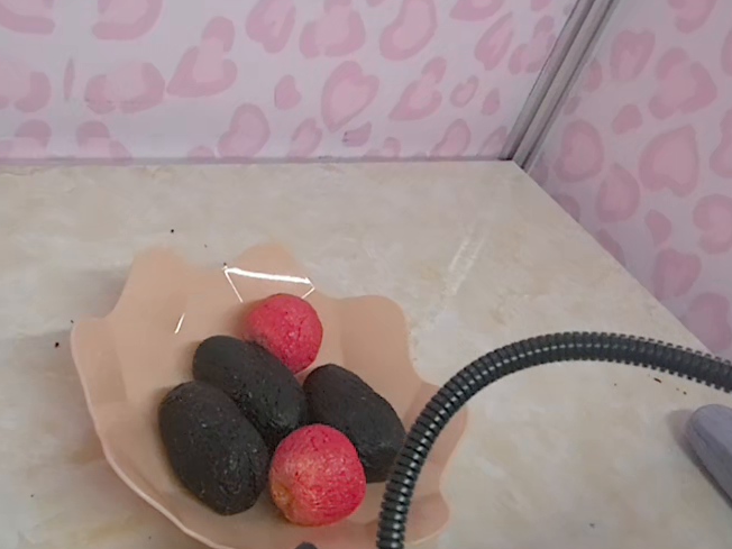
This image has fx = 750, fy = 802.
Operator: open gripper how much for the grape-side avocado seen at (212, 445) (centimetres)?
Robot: The grape-side avocado seen at (212, 445): about 5.1 cm.
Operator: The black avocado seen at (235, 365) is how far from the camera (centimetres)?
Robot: The black avocado seen at (235, 365) sits about 48.5 cm away.
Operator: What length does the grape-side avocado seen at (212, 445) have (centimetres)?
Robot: My estimate is 8.3 cm.
